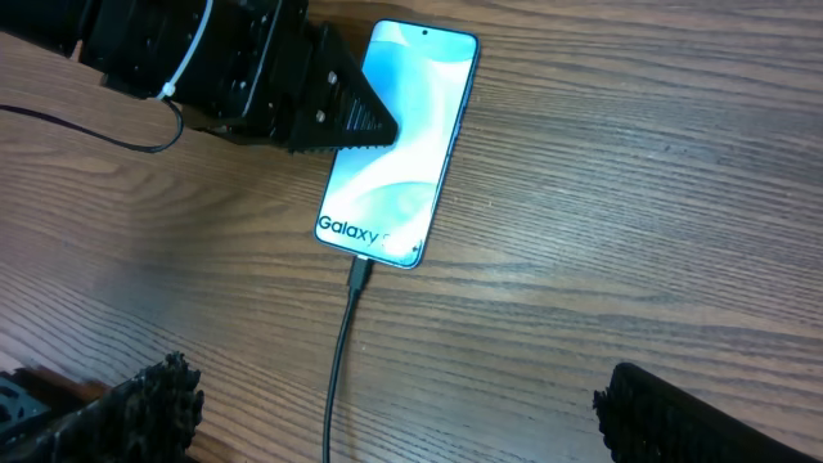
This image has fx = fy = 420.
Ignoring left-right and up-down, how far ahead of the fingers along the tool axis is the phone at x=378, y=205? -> About 18.7 cm.
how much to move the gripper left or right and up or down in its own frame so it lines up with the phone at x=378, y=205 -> 2.1 cm to the left, 2.9 cm down.
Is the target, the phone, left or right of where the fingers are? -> Left.
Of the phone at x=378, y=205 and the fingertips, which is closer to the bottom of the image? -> The fingertips.
